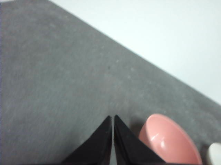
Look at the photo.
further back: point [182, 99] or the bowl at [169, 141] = point [182, 99]
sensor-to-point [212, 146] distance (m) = 0.43
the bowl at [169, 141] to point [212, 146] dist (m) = 0.19
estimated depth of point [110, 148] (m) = 0.11
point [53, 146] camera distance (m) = 0.22
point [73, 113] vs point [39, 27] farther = point [39, 27]
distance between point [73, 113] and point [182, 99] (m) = 0.50
